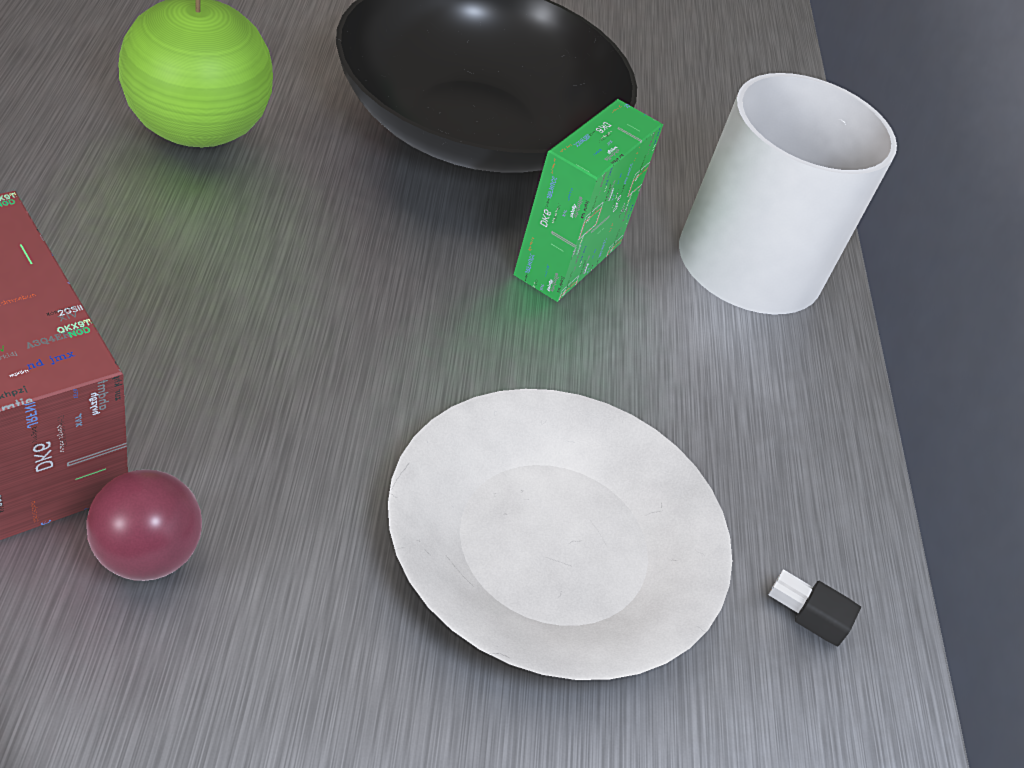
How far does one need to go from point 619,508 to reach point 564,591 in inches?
2.16

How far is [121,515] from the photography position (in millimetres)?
435

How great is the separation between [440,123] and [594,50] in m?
0.114

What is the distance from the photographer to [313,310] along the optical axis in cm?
58.3

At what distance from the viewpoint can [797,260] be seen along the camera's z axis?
0.626 m

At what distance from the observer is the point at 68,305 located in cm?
45.1

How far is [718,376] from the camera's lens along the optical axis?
61.2 centimetres

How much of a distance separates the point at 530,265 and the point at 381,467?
0.153 meters

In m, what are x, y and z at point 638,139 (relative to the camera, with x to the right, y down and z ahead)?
(0.064, -0.124, 0.594)

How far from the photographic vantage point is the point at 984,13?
3.914 ft

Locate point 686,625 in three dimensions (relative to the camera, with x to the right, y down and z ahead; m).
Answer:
(0.072, 0.099, 0.481)

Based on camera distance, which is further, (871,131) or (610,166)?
(871,131)

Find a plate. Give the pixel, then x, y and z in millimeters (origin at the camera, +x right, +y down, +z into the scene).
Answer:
(560, 534), at (21, 66, 516)

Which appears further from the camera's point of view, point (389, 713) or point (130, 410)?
point (130, 410)

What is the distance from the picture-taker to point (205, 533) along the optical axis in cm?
48.4

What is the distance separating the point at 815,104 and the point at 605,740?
0.375 metres

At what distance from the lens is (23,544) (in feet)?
1.520

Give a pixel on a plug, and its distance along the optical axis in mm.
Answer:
[817,607], 505 mm
